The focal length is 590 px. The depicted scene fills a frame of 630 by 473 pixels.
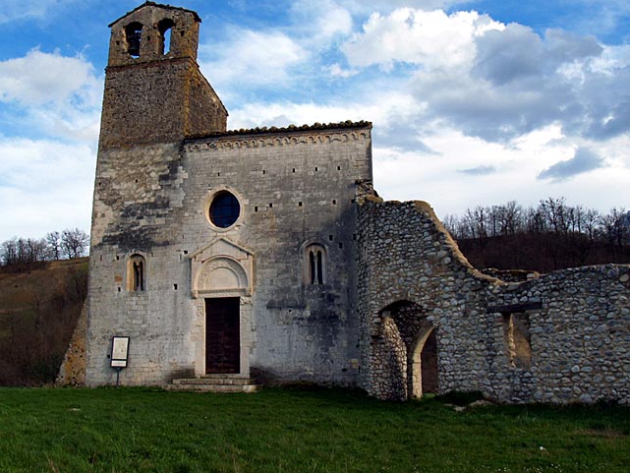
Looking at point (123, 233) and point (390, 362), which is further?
point (123, 233)

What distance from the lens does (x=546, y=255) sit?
4642 centimetres

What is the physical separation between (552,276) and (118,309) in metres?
13.1

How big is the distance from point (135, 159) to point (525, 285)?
13225mm

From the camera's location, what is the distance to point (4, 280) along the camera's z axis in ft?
196

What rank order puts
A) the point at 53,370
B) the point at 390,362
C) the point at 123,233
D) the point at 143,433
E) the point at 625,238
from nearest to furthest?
the point at 143,433 → the point at 390,362 → the point at 123,233 → the point at 53,370 → the point at 625,238

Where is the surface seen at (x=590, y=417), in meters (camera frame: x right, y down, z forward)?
(4.74, 3.12, 10.40)

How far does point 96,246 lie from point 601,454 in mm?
16079

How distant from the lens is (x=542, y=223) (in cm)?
5541

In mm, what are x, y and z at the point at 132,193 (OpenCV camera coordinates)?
(-6116, -1449, 19573)

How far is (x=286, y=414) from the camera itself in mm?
12290

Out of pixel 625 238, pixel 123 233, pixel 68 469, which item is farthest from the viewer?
pixel 625 238

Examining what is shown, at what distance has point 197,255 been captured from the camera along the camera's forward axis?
61.1ft

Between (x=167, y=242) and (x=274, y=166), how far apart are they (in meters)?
4.24

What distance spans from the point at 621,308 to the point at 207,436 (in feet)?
26.1

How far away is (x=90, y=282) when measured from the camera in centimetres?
1927

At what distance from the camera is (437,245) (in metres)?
14.5

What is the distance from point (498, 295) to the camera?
1305 cm

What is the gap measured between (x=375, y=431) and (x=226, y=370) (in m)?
8.34

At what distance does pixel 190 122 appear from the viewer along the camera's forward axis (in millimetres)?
20150

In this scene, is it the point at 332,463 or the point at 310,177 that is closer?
the point at 332,463

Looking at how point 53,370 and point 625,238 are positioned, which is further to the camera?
point 625,238

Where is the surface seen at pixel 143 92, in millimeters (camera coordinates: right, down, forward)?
(-5897, -4948, 20133)
